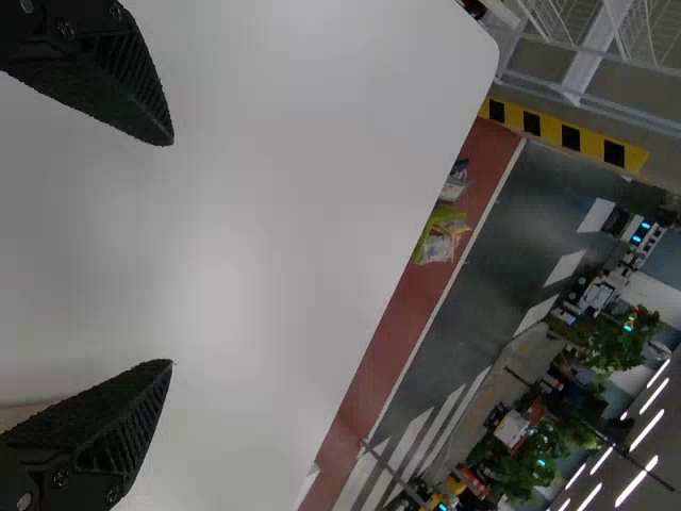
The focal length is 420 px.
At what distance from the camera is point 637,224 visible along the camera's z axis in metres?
7.319

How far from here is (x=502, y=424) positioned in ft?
27.715

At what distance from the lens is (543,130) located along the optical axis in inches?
75.78

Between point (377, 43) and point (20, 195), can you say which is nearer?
point (20, 195)

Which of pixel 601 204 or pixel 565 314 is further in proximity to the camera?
pixel 565 314

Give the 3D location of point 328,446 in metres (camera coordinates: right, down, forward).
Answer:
(-0.088, 1.490, 3.175)

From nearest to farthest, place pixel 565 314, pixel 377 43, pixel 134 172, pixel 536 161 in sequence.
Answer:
pixel 134 172 → pixel 377 43 → pixel 536 161 → pixel 565 314

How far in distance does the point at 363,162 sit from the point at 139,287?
0.226m

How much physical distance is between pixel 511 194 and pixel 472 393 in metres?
4.297

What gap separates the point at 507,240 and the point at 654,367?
33.406 ft

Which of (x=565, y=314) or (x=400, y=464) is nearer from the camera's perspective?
(x=400, y=464)

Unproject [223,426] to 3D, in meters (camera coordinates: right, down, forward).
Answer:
(-0.131, 0.198, 0.471)

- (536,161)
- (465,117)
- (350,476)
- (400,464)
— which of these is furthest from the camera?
(400,464)

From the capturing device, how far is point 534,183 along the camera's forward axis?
3.478 metres

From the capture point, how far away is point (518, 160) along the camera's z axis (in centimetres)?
296.8

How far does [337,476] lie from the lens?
375.4 centimetres

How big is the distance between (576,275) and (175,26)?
908.7 cm

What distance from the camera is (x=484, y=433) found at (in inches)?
376.27

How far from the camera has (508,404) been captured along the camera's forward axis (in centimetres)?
966.2

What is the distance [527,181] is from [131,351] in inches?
136.98

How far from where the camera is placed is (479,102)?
1.638ft

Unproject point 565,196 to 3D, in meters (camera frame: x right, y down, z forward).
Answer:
(2.386, -0.582, 4.390)

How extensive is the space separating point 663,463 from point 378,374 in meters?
6.424
